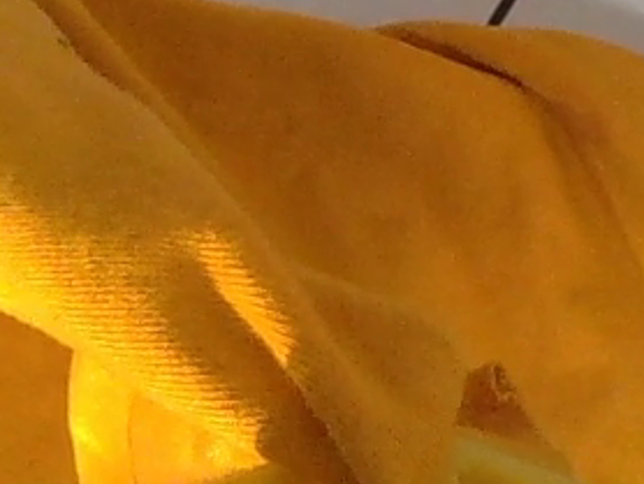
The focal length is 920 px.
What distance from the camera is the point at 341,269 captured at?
24.2 centimetres

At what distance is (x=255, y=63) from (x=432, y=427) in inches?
6.57

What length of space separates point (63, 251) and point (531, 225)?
178 mm

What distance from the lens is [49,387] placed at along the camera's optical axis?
0.750ft

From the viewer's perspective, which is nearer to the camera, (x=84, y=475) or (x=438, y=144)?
(x=84, y=475)

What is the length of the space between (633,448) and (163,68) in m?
0.16

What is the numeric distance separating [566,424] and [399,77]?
4.05 inches

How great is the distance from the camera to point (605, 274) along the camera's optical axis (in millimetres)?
252

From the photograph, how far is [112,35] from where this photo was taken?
0.23 meters

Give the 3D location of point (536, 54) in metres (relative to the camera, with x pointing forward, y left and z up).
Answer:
(0.252, -0.061, 0.053)

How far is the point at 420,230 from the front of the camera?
0.24m

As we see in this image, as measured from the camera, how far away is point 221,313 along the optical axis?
0.09m

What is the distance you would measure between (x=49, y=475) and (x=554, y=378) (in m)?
0.13

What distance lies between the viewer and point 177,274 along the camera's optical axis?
3.46 inches

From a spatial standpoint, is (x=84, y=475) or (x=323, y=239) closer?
(x=84, y=475)

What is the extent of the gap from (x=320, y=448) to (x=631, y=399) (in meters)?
0.19

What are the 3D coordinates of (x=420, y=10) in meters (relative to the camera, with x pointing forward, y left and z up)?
(0.270, -0.030, 0.070)

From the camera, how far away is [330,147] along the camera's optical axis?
242 millimetres

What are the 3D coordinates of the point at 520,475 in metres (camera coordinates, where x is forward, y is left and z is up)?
(0.082, -0.017, -0.020)

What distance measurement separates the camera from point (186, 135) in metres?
0.23
